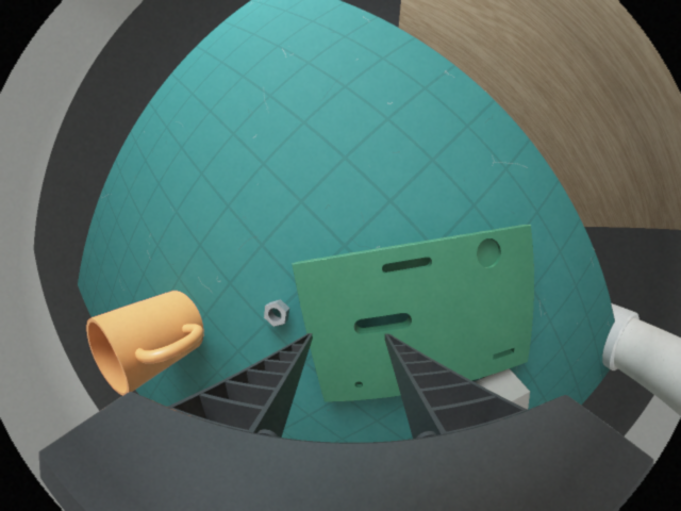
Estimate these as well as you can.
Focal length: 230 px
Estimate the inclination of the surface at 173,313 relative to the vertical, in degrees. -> 0°.
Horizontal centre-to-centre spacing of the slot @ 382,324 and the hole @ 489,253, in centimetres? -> 10.1 centimeters.
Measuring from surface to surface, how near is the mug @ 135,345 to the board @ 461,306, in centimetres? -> 9.2 centimeters.
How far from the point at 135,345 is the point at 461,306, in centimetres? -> 26.1 centimeters.
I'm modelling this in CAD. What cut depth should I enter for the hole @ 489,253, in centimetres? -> 0.4 centimeters.
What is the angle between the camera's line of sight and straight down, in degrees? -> 9°.
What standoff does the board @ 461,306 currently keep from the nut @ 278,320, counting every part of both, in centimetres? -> 1.5 centimeters.
